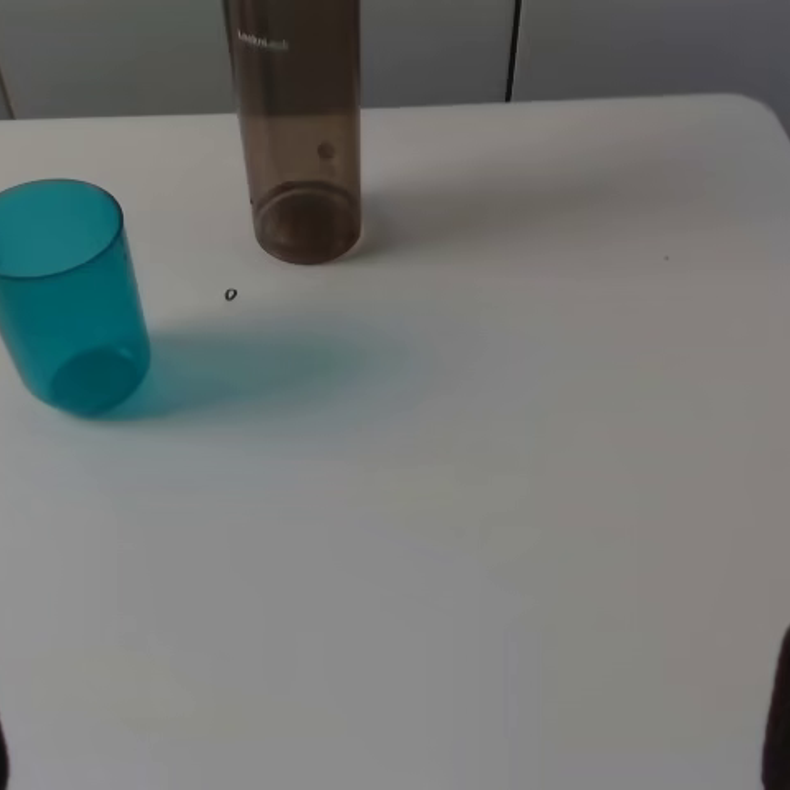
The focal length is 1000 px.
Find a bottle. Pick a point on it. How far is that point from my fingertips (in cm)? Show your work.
Where the fingertips would meet: pixel (371, 647), depth: about 12.0 cm
Bottle: pixel (293, 48), depth: about 47.0 cm
Forward = object depth - fingertip depth = 47.0 - 12.0 = 35.0 cm
Right of the fingertips: about -2.9 cm
Down from the fingertips: about -19.3 cm
Distance = sqrt(forward^2 + right^2 + down^2) = sqrt(35.0^2 + (-2.9)^2 + (-19.3)^2) = 40.1 cm
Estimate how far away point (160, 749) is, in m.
0.385
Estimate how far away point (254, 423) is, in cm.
49.1
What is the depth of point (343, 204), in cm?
55.4
